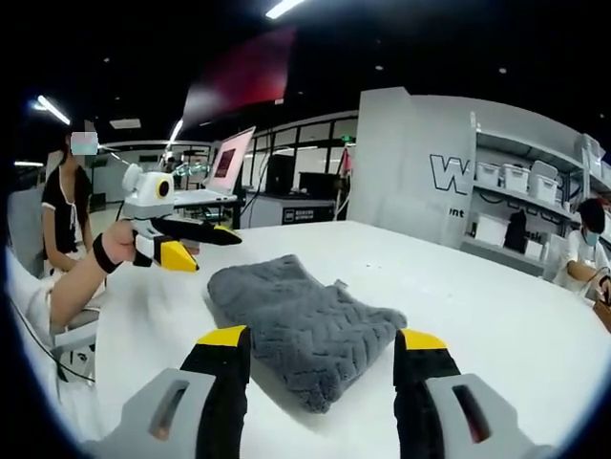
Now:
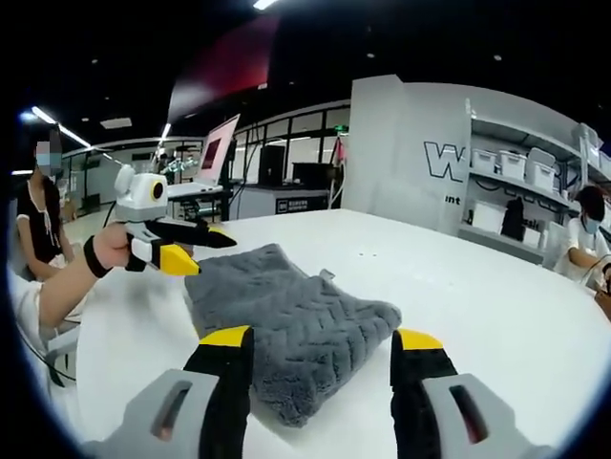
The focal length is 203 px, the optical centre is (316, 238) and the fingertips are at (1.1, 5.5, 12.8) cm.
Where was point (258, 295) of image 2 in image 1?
[280, 301]
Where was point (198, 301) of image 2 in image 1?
[223, 306]
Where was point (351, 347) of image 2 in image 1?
[367, 344]
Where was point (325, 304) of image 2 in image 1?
[340, 310]
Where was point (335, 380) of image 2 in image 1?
[355, 371]
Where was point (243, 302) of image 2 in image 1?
[268, 307]
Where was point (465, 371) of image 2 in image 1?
[468, 372]
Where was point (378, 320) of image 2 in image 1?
[388, 324]
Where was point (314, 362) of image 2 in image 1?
[337, 356]
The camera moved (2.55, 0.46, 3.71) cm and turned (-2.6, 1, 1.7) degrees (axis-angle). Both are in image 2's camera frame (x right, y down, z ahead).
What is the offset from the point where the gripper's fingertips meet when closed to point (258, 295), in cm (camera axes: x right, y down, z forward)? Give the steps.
In image 1: (280, 301)
Lens distortion: too large to triangulate
Estimated depth ≈ 26.9 cm
Right of the camera ≈ -8.3 cm
Down from the camera ≈ 8.1 cm
Offset = (right, down, depth) - fingertips = (-8.3, 8.1, 26.9) - (1.1, 5.5, 12.8) = (-9.4, 2.6, 14.1) cm
Between the fingers? no
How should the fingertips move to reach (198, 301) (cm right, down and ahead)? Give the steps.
In image 1: (223, 306)
Lens distortion: too large to triangulate
Estimated depth ≈ 23.8 cm
Right of the camera ≈ -16.6 cm
Down from the camera ≈ 8.9 cm
Offset = (right, down, depth) - fingertips = (-16.6, 8.9, 23.8) - (1.1, 5.5, 12.8) = (-17.7, 3.4, 11.0) cm
Between the fingers? no
